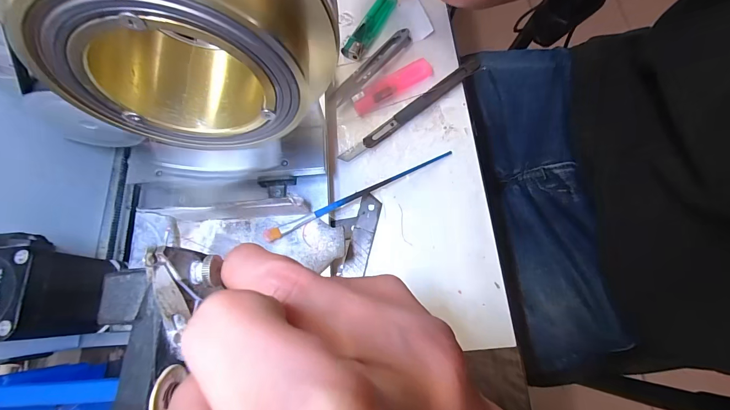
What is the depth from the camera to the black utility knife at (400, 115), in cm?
28.3
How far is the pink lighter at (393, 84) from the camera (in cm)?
29.1
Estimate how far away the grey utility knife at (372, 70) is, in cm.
29.7
